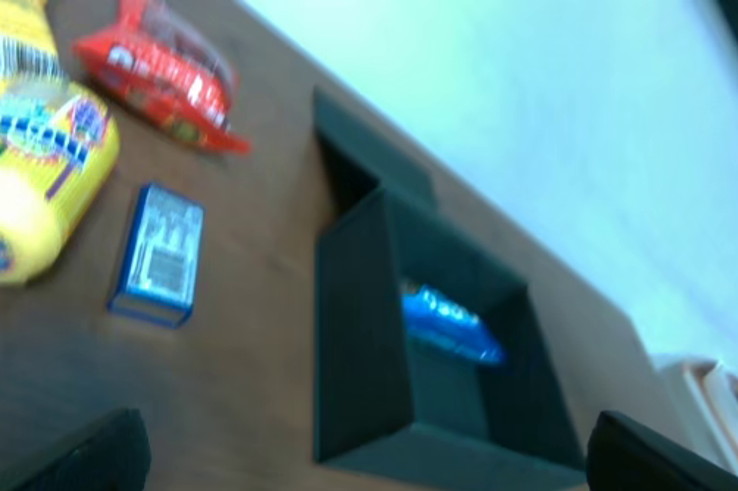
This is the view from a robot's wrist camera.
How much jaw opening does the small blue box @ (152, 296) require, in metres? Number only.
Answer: 0.037
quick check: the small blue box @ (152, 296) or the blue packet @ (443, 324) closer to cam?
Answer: small blue box
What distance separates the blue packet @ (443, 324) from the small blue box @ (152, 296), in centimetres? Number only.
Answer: 23.8
